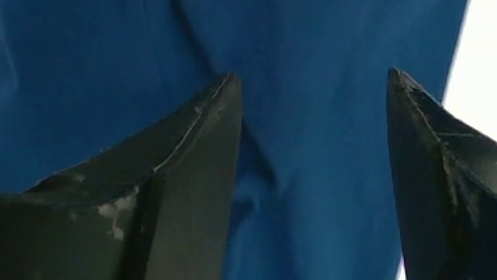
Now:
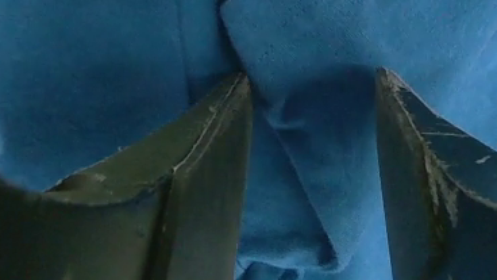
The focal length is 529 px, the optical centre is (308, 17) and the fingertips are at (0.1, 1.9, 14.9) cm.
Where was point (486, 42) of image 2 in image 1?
[379, 6]
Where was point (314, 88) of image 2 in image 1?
[248, 44]
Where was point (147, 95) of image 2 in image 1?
[124, 49]
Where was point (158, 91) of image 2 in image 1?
[132, 46]
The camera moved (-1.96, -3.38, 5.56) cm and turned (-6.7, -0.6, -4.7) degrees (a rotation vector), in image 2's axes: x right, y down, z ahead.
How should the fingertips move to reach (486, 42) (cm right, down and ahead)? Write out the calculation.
Same point in image 1: (379, 6)
Lens distortion: small
With the camera's turn undone = (379, 6) rotated by (6.7, 0.6, 4.7) degrees = (389, -50)
Parallax in x = 389 - 486 = -97 px
Pixels from centre = 389 - 308 = 81 px
Depth = (focal length * move right - pixels from centre * move ahead) / parallax = (529 * (-1.96) - 81 * 5.56) / (-97) = (-1036.84 - 450.36) / (-97) = -1487.2 / (-97) = 15.3 cm
Right of the camera = (x - centre x) * depth / focal length = (486 - 308) * 15.3 / 529 = 5.1 cm
Down from the camera = (y - centre y) * depth / focal length = (42 - 17) * 15.3 / 529 = 0.7 cm
From the fingertips = (right, down, depth) - fingertips = (5.1, 0.7, 15.3) - (0.1, 1.9, 14.9) = (5.0, -1.2, 0.4) cm
Between the fingers? no
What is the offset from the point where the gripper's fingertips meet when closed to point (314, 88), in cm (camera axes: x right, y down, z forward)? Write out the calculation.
Same point in image 1: (248, 44)
Lens distortion: small
With the camera's turn undone = (248, 44) rotated by (6.7, 0.6, 4.7) degrees = (254, -23)
Parallax in y = -23 - 88 = -111 px
Pixels from centre = -23 - 17 = -40 px
Depth = (focal length * move down - pixels from centre * move ahead) / parallax = (529 * (-3.38) - (-40) * 5.56) / (-111) = (-1788.02 - (-222.4)) / (-111) = -1565.62 / (-111) = 14.1 cm
Right of the camera = (x - centre x) * depth / focal length = (314 - 308) * 14.1 / 529 = 0.2 cm
Down from the camera = (y - centre y) * depth / focal length = (88 - 17) * 14.1 / 529 = 1.9 cm
From the fingertips = (right, down, depth) - fingertips = (0.2, 1.9, 14.1) - (0.1, 1.9, 14.9) = (0.1, 0.0, -0.8) cm
Between the fingers? yes
